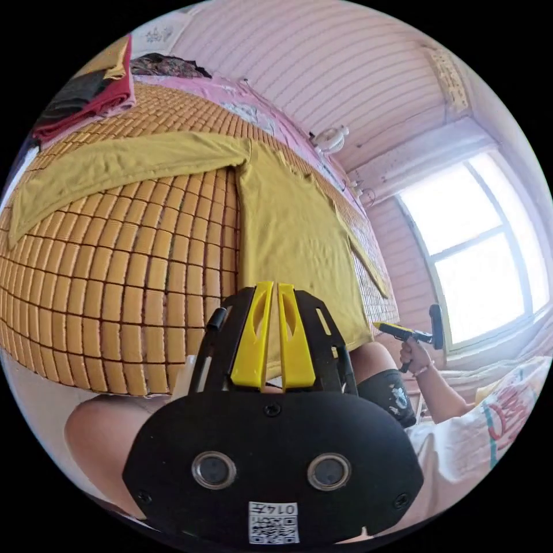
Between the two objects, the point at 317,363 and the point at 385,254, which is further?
the point at 385,254

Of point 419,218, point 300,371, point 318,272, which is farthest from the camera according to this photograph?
point 419,218

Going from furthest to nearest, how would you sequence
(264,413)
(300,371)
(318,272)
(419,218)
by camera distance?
(419,218)
(318,272)
(300,371)
(264,413)

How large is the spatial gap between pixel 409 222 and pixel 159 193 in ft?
7.52

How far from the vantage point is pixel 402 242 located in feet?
5.25

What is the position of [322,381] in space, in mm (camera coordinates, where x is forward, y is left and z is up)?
(60, -18, -42)

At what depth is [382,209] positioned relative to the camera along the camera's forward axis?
1749 millimetres

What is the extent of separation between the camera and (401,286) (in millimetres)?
1610

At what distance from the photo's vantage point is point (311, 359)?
6.9 centimetres

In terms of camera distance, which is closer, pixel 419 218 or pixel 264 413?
pixel 264 413

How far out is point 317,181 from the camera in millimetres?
768

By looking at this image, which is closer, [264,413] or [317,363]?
[264,413]

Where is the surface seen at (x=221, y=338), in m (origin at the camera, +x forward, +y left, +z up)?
(0.076, 0.029, -0.028)

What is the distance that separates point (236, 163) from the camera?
28.8 cm

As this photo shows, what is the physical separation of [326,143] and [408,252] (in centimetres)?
149.0

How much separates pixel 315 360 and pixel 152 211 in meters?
0.25

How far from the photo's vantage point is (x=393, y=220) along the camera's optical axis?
5.464ft

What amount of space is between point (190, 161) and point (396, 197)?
2340 millimetres

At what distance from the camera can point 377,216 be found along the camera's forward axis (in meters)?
1.81

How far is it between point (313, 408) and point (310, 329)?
0.04 meters

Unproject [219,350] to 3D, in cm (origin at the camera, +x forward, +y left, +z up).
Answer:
(7.1, 2.9, -3.2)

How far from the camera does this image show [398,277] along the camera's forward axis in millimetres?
1635

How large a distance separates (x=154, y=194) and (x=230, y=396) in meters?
0.26
